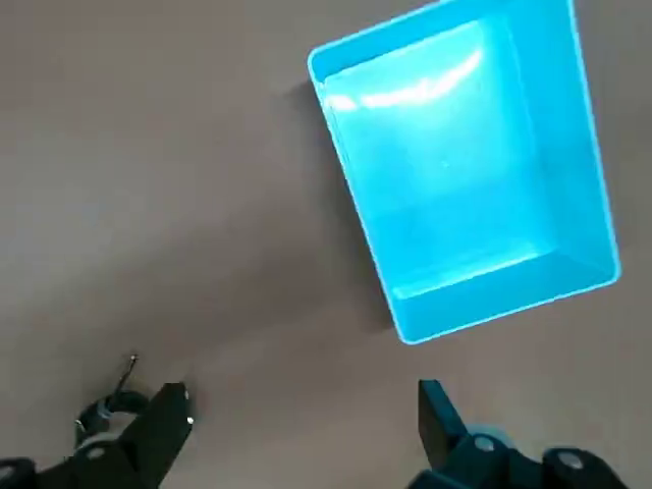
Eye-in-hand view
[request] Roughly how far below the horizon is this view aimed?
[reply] approx. 75°
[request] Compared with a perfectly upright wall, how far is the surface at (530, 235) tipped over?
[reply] approx. 89°
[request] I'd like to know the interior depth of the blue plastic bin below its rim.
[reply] approx. 4 inches
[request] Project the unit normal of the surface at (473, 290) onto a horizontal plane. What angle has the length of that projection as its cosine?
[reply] approx. 6°
